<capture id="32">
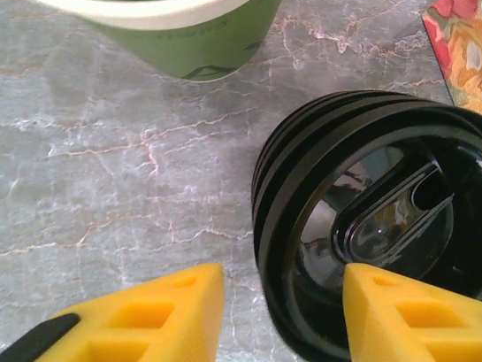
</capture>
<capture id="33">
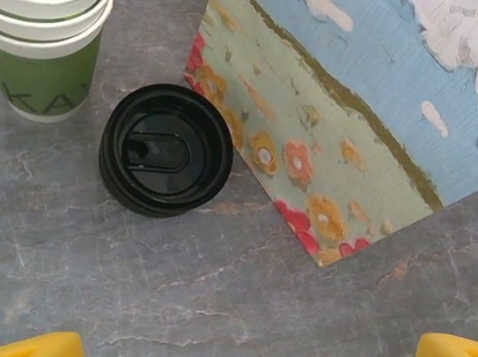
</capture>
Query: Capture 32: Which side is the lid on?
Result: right
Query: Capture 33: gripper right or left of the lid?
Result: right
